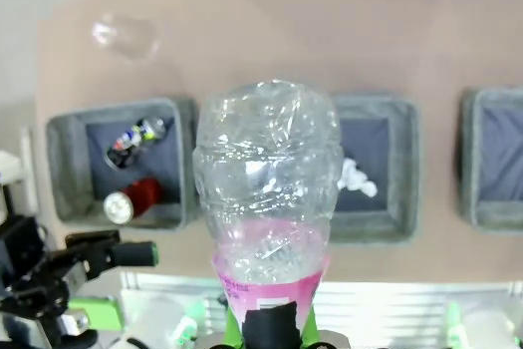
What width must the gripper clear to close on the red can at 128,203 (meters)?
A grasp on the red can at 128,203 requires a jaw opening of about 0.051 m.
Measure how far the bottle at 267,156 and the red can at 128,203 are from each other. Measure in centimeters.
The 3D distance between the bottle at 267,156 and the red can at 128,203 comes to 51.2 cm.
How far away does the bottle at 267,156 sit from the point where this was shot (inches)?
The z-distance from the camera to the bottle at 267,156 is 3.6 in.
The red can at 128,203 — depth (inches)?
Looking through the camera, the red can at 128,203 is about 22.3 in away.
